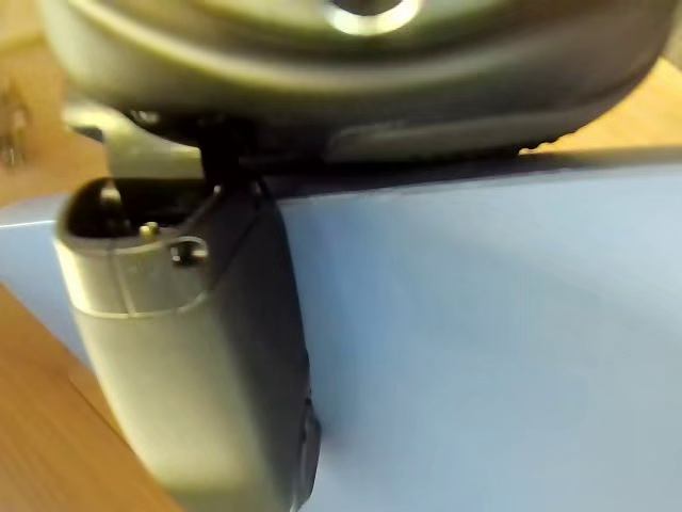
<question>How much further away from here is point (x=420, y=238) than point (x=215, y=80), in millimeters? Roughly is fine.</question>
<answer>22</answer>
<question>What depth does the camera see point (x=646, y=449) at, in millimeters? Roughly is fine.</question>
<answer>96</answer>
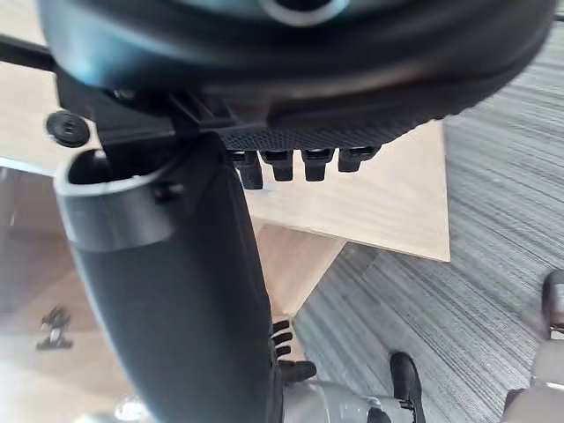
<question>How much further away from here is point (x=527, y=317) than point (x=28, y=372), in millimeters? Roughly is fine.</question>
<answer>87</answer>
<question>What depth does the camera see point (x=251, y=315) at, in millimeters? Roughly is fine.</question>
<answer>76</answer>
